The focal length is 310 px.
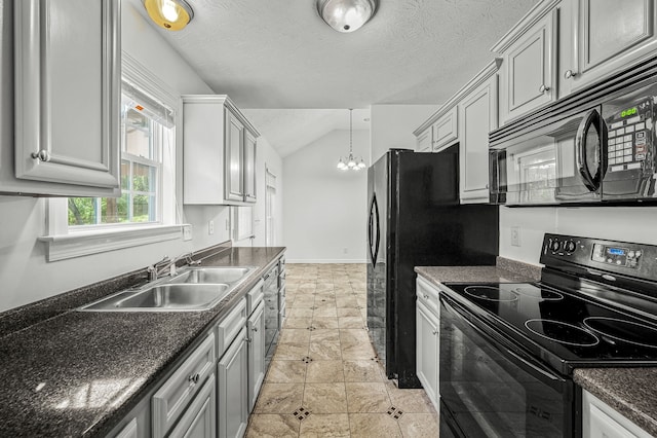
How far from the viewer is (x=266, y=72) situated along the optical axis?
252cm

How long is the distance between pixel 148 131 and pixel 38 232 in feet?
3.69

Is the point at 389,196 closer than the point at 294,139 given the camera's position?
Yes

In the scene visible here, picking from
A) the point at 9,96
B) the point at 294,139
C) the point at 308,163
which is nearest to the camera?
the point at 9,96

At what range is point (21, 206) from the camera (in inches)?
42.5

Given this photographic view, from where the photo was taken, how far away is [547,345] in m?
0.90

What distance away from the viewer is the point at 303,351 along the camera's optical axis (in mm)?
2793

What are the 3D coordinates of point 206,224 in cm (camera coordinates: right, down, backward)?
(-107, 5, -272)

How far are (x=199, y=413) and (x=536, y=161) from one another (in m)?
1.66

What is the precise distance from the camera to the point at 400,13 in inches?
71.2

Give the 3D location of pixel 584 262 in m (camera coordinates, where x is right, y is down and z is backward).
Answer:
(1.17, 0.20, -1.42)

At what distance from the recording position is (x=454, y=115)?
2.27m

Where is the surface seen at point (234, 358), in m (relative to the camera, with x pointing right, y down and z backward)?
(-0.44, 0.66, -1.47)

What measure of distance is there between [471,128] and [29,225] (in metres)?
2.27

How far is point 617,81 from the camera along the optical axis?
0.98 meters

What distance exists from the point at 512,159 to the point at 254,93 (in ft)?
7.72

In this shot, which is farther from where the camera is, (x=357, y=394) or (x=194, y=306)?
(x=357, y=394)

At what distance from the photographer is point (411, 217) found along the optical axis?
215cm

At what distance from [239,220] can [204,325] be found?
3.10m

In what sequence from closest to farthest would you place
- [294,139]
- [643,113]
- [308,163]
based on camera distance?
1. [643,113]
2. [294,139]
3. [308,163]

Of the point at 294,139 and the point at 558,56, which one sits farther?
the point at 294,139

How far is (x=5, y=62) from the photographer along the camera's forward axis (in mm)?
669

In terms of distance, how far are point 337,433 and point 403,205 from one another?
1448 millimetres
